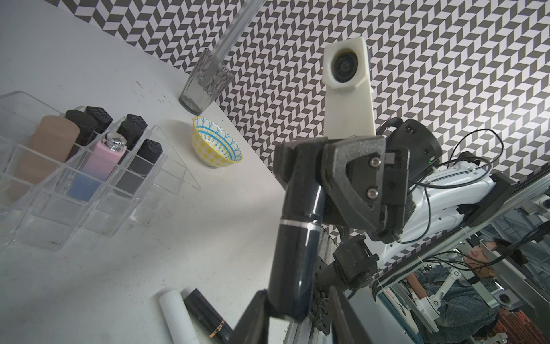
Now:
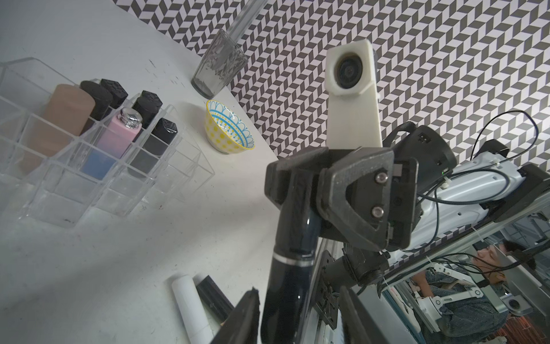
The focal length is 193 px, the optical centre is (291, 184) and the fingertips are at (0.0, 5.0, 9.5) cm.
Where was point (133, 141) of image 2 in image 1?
[118, 163]
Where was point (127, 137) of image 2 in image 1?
[112, 160]
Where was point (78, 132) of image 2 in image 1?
[63, 159]
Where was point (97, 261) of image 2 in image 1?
[84, 281]
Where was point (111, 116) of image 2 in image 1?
[96, 141]
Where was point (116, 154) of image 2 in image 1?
[101, 176]
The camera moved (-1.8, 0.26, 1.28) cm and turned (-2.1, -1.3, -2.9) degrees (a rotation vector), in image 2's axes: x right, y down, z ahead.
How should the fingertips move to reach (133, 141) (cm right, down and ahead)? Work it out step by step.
Same point in image 1: (118, 163)
Lens distortion: small
Without the rotation = (118, 163) rotated by (2.1, 1.3, 2.9) degrees = (126, 148)
Parallax in x = 126 - 133 = -7 px, too small to triangulate
Depth by eye ≈ 19.5 cm
Right of the camera ≈ -16.1 cm
Down from the camera ≈ -4.1 cm
From the fingertips = (right, down, depth) - fingertips = (-16.1, -4.1, 19.5) - (0.0, 5.0, 9.5) = (-16.1, -9.1, 10.0) cm
Would the fingertips close on that exact spot? no
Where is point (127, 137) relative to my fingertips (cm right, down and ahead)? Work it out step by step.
Same point in image 1: (112, 160)
Lens distortion: small
Without the rotation = (112, 160) rotated by (2.1, 1.3, 2.9) degrees = (121, 145)
Parallax in y = 145 - 137 = 8 px, too small to triangulate
Depth by eye ≈ 18.5 cm
Right of the camera ≈ -15.9 cm
Down from the camera ≈ -4.2 cm
From the fingertips = (right, down, depth) - fingertips = (-15.9, -4.2, 18.5) - (0.0, 5.0, 9.5) = (-15.9, -9.2, 9.0) cm
Would the fingertips close on that exact spot? no
